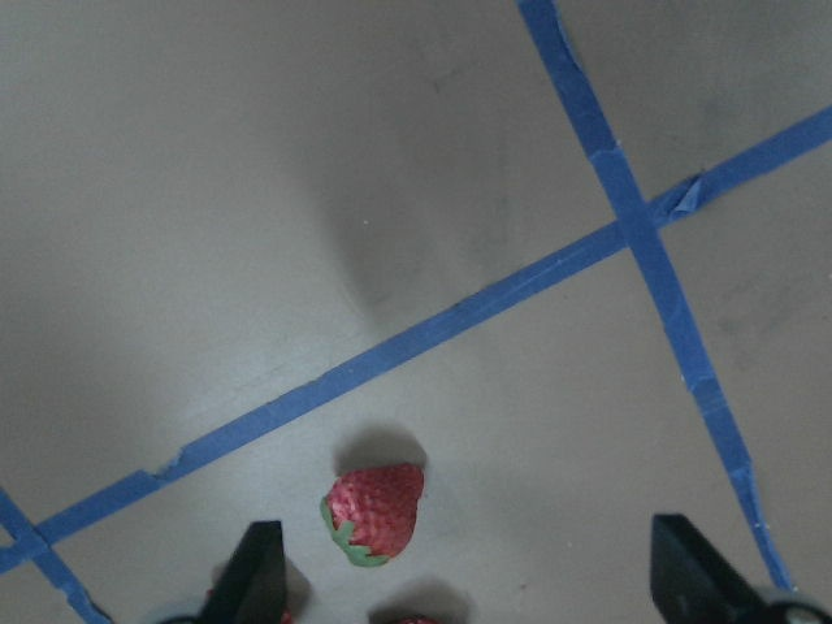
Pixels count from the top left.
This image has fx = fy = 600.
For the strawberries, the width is 0.030 m.
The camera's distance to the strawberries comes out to 0.192 m.
